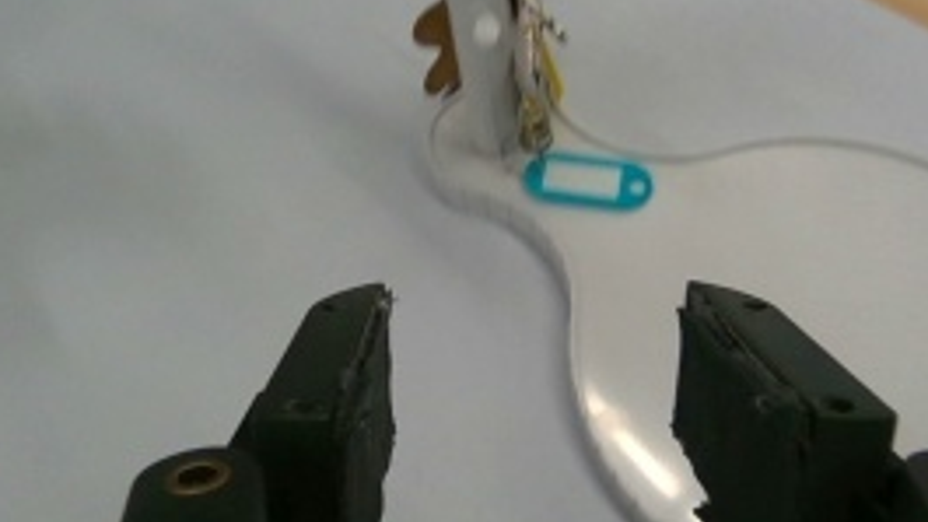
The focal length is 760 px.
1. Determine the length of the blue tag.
4.8 cm
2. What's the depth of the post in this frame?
24.1 cm
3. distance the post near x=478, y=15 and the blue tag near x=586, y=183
7.8 cm
